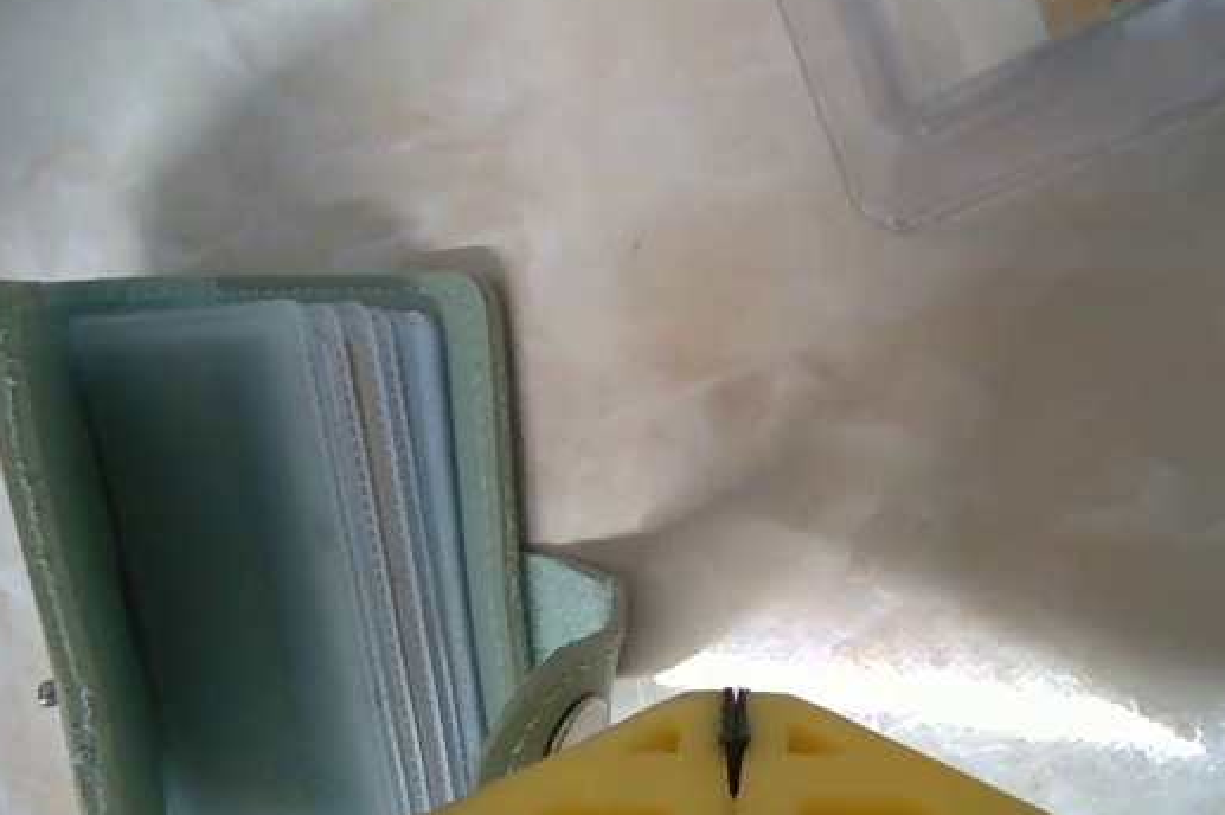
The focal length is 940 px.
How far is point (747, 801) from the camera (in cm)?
6.9
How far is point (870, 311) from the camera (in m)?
0.106
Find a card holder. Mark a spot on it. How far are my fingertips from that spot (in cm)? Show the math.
Where the fingertips would meet: pixel (738, 743), depth ≈ 9.3 cm
Card holder: pixel (207, 702), depth ≈ 14.3 cm
Ahead = object depth - fingertip depth = 14.3 - 9.3 = 5.0 cm
Right of the fingertips ≈ -8.2 cm
Down from the fingertips ≈ 1.3 cm
Total distance = sqrt(ahead^2 + right^2 + down^2) = sqrt(5.0^2 + (-8.2)^2 + 1.3^2) = 9.7 cm
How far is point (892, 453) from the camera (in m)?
0.109
